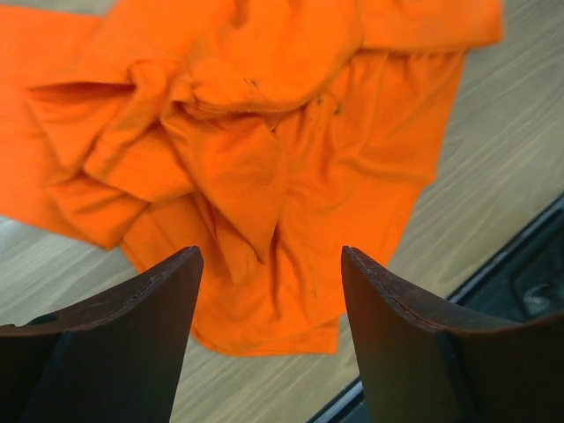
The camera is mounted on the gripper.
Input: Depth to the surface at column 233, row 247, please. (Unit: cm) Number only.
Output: 22.1
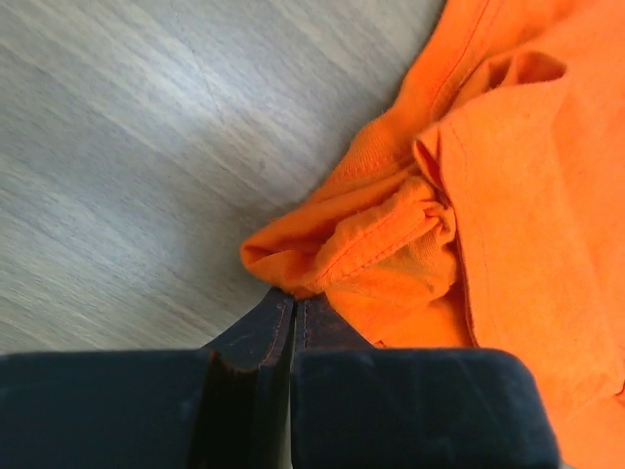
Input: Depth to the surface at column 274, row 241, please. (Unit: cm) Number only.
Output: 13.9
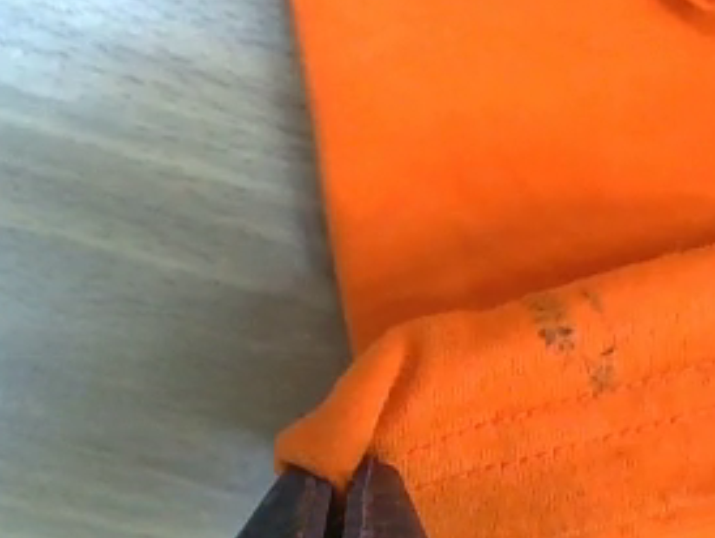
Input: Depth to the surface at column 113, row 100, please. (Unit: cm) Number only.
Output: 17.3
